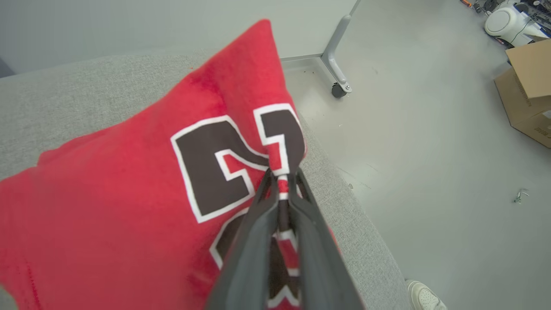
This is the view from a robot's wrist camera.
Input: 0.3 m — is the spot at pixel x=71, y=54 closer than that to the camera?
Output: no
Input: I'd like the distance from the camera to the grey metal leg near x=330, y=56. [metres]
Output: approx. 0.826 m
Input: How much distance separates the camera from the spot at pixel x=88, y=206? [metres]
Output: approx. 0.122 m
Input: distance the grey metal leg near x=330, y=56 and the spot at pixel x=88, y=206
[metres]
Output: approx. 0.879 m
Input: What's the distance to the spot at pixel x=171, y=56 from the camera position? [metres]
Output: approx. 0.293 m
